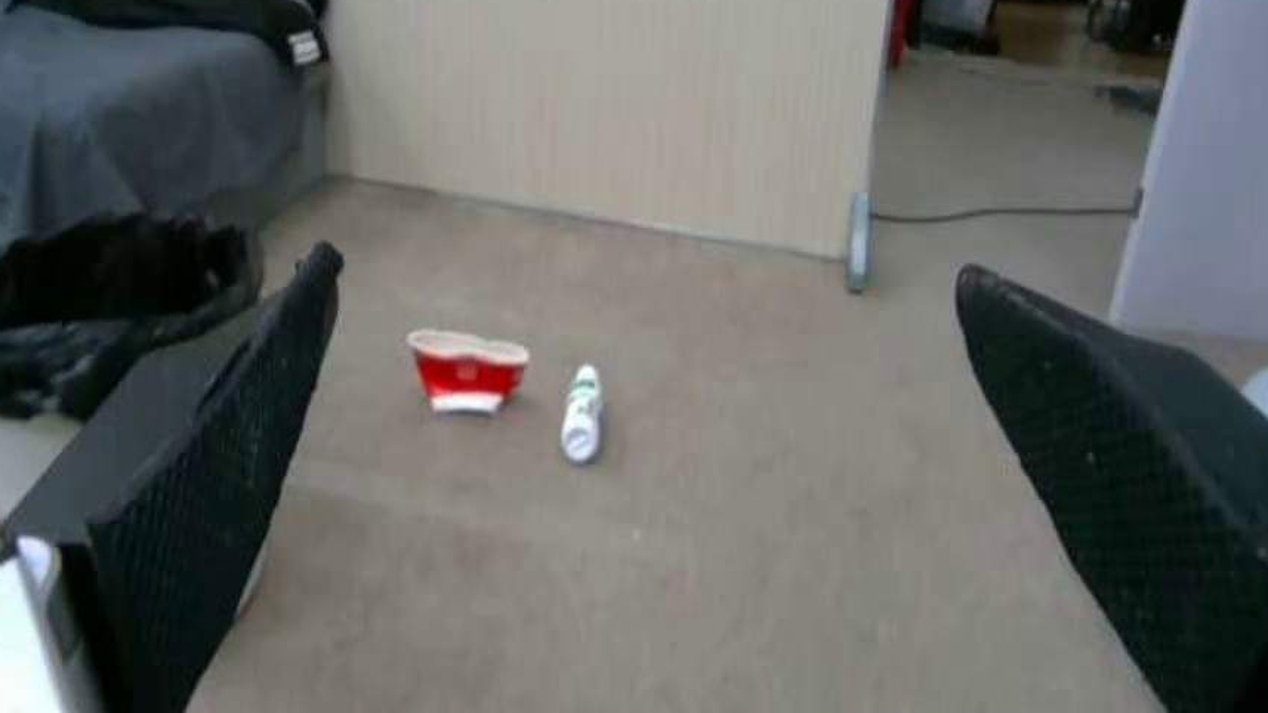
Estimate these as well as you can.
Q: wondering how long the red-and-white carton is
[A] 5.6 inches
[B] 10.6 inches
A: A
Q: How far is the small white bottle from me, looking through this camera?
[A] 63.8 inches
[B] 36.0 inches
[C] 201.1 inches
[D] 113.3 inches
A: B
Q: Compute the norm of the vector from the small white bottle to the red-and-white carton.
[A] 6.5 inches
[B] 13.2 inches
A: A
Q: Estimate the camera's range to the red-and-white carton.
[A] 19.0 inches
[B] 38.2 inches
[C] 9.4 inches
[D] 77.0 inches
A: B
